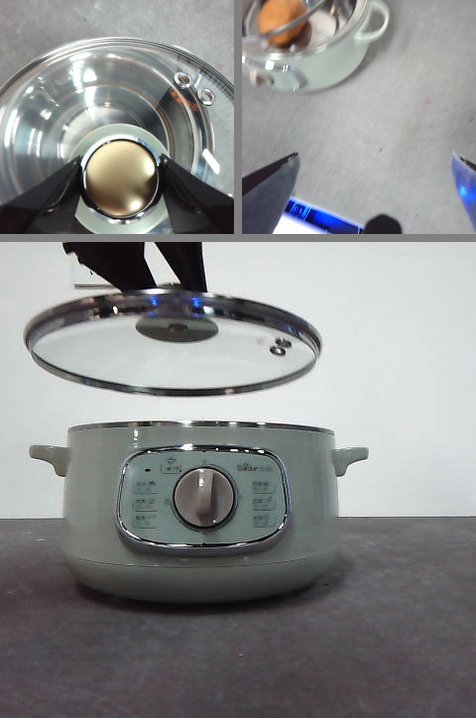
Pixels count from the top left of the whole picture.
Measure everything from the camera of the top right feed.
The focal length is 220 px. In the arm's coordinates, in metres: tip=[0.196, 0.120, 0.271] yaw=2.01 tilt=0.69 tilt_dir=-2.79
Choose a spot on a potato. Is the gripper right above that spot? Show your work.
Potato: pixel (280, 22)
Spot straight below the gripper: (367, 177)
Error right in the picture ≈ -0.139 m
Error up in the picture ≈ 0.220 m
Picture right, in the arm's axes = (cos(yaw), sin(yaw)) = (cos(2.01), sin(2.01)) = (-0.425, 0.905)
Picture up, in the arm's axes = (-sin(yaw), cos(yaw)) = (-0.905, -0.425)
Move = error right × picture right + error up × picture up = -0.139 × (-0.425, 0.905) + 0.220 × (-0.905, -0.425) = (-0.140, -0.219) m
Goal = tip + move = (0.196, 0.120) + (-0.140, -0.219) = (0.056, -0.099) m
Length of the move = √((-0.140)² + (-0.219)²) = 0.260 m
Lined up (within 0.02 m)? 0.260 ≥ 0.02, so no
